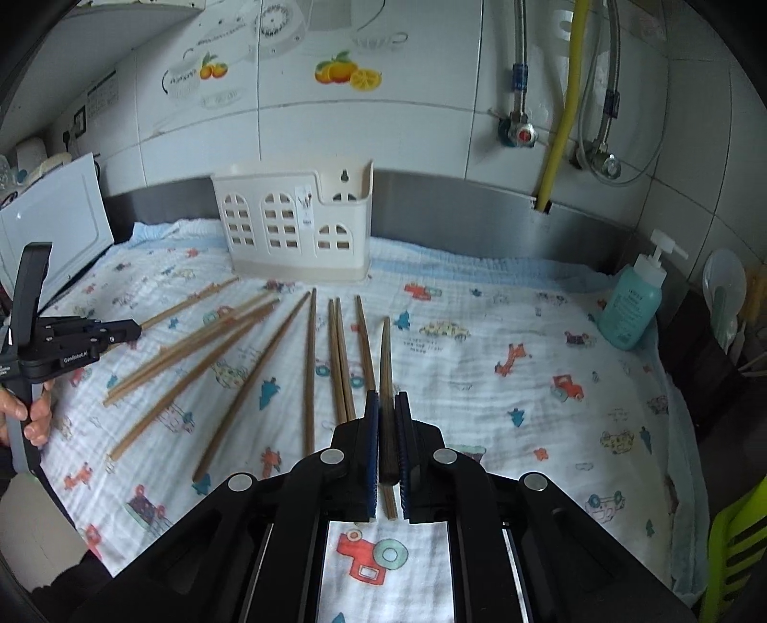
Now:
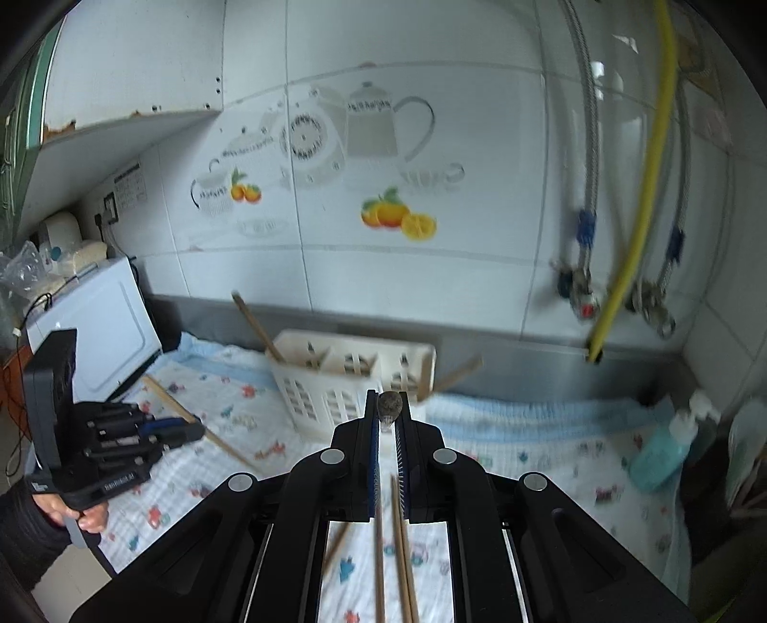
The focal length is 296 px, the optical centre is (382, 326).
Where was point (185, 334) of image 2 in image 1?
[137, 224]
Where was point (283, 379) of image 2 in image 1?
[225, 198]
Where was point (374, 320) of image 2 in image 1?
hidden
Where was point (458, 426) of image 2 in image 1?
[403, 264]
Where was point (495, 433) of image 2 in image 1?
[443, 271]
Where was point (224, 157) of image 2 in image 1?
[199, 45]
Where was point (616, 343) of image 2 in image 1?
[565, 201]
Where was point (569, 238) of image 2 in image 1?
[506, 89]
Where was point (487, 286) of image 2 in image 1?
[429, 130]
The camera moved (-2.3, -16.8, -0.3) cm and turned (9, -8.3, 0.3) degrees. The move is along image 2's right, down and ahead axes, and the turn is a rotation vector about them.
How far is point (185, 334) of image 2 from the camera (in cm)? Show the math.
Same point in image 1: (137, 224)
Lens distortion: too large to triangulate
Depth by eye ~ 57.4 cm
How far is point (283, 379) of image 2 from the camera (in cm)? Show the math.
Same point in image 1: (225, 198)
Lens distortion: too large to triangulate
Depth by eye ~ 34.1 cm
